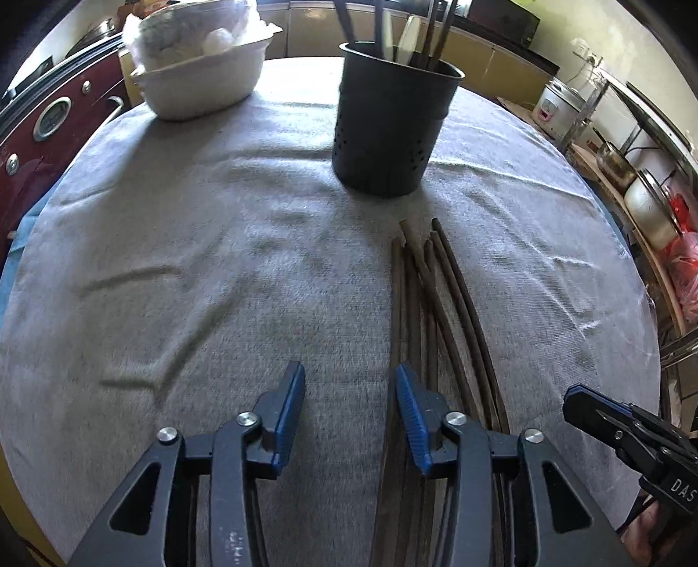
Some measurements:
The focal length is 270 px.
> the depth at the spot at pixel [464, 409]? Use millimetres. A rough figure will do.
about 124 millimetres
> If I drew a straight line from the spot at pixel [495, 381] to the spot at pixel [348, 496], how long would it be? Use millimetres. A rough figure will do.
about 103 millimetres
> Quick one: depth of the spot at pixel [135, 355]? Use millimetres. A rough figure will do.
about 114 millimetres
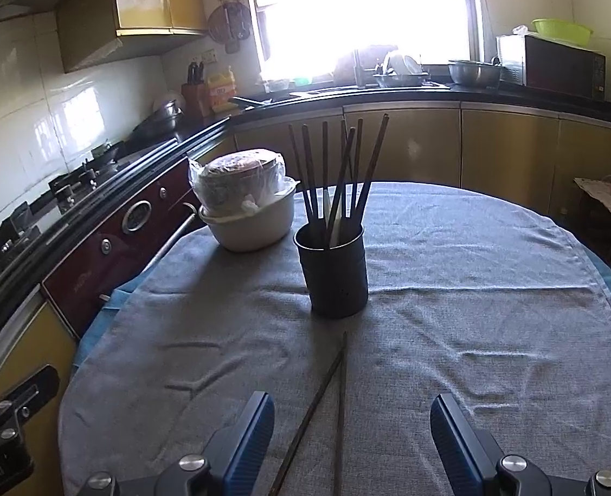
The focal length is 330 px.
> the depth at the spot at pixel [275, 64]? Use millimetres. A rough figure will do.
about 1640 millimetres
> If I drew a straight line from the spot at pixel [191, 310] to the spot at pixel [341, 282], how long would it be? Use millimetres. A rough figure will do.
about 245 millimetres
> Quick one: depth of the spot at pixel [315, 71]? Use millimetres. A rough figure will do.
about 1641 millimetres
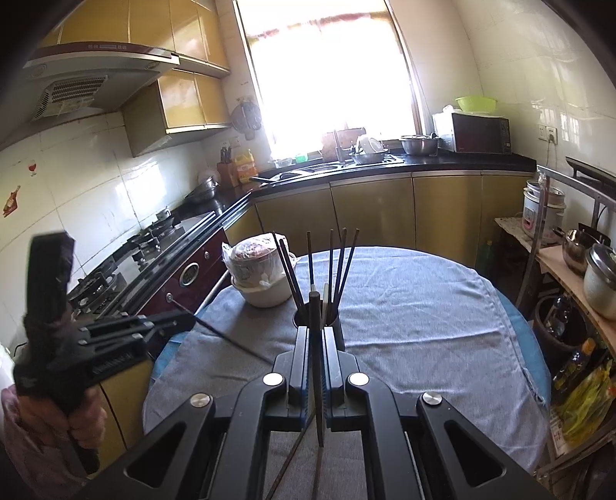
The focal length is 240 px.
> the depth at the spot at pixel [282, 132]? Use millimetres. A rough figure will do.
about 1572 millimetres
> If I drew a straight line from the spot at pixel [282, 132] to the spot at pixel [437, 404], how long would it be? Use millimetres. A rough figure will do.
about 1889 millimetres
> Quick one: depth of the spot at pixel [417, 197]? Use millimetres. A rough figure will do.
about 1096 millimetres
